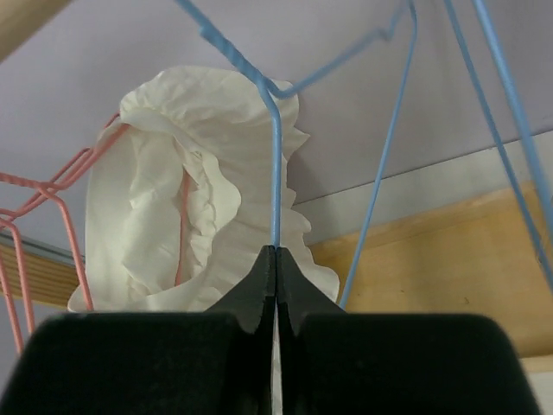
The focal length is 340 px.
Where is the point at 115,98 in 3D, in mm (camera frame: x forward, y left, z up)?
(450, 221, 152)

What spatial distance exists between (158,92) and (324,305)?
313 mm

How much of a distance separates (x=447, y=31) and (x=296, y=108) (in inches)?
7.90

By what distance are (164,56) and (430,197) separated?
46.7cm

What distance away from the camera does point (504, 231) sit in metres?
0.500

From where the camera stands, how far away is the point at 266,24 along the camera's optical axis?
37.2 centimetres

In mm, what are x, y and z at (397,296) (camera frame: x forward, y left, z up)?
(535, -187, -136)

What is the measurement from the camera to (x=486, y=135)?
1.789 feet

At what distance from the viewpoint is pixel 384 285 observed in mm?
554

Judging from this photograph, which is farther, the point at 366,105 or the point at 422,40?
the point at 366,105

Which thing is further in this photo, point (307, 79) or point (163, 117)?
point (307, 79)

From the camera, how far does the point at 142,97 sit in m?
0.321

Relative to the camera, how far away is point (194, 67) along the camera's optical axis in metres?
0.412

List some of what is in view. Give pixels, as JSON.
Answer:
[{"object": "bare blue hanger", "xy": [275, 163]}]

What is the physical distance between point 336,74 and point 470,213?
0.953ft

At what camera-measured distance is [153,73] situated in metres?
0.418

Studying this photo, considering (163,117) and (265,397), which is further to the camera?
(163,117)

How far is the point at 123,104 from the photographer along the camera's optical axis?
0.311 meters
